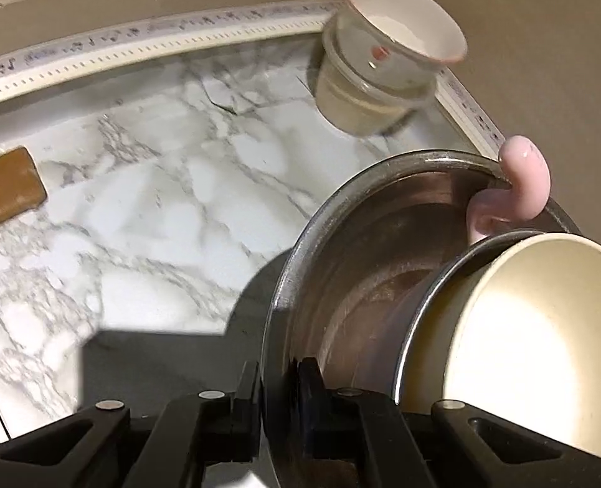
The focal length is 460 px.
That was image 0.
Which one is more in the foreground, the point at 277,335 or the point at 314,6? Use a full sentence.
The point at 277,335 and the point at 314,6 differ in depth, and the closer of them is the point at 277,335.

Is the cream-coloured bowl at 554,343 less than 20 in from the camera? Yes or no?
Yes

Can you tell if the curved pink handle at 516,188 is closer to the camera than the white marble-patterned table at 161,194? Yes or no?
Yes

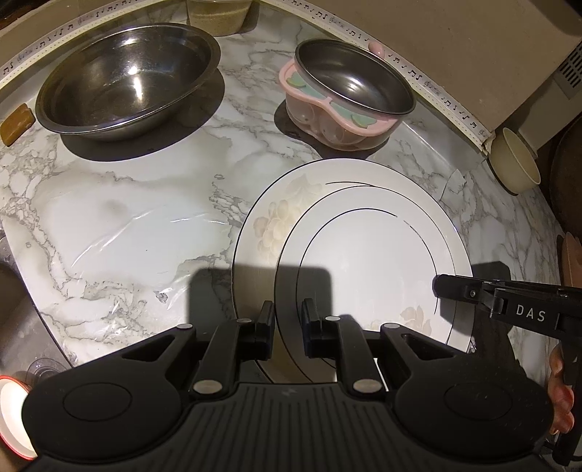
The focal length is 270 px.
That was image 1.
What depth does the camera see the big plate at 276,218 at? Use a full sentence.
The big plate at 276,218 lies at roughly 7.1 in from the camera.

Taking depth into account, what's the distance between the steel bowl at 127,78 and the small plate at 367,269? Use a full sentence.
The distance separating the steel bowl at 127,78 and the small plate at 367,269 is roughly 12.8 in.

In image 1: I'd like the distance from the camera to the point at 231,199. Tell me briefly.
The camera depth at the point at 231,199 is 8.5 in.

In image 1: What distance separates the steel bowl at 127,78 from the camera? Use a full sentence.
The estimated depth of the steel bowl at 127,78 from the camera is 9.2 in.

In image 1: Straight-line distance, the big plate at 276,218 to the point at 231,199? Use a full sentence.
The estimated distance from the point at 231,199 to the big plate at 276,218 is 2.2 in.

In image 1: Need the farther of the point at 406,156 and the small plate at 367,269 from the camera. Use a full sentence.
Comparing the small plate at 367,269 and the point at 406,156, the more distant object is the point at 406,156.

